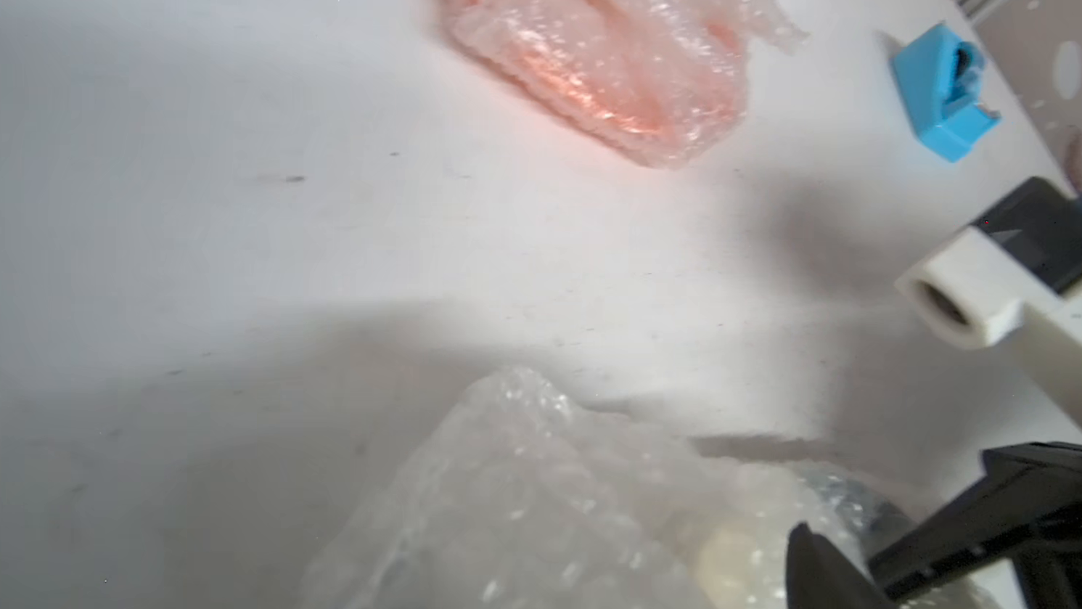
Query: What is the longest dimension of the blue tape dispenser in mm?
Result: Somewhere around 98 millimeters.
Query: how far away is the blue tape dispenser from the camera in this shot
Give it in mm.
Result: Looks like 384 millimeters.
